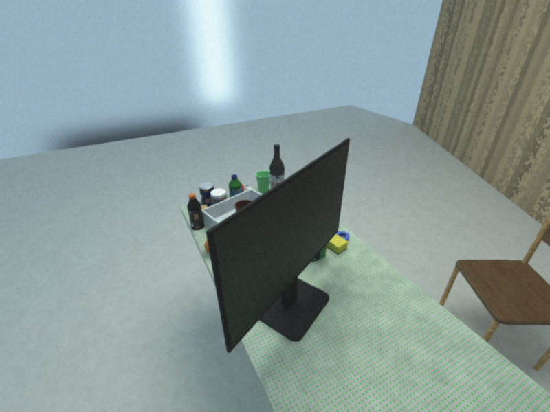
Q1. What depth does the camera see the surface at (416, 405) at?
A1. approx. 0.72 metres

Q2. For this image, determine the depth of the surface at (315, 292).
A2. approx. 1.01 metres

Q3. Guess how far the can at (206, 193) is from the lens.
A3. approx. 1.46 metres

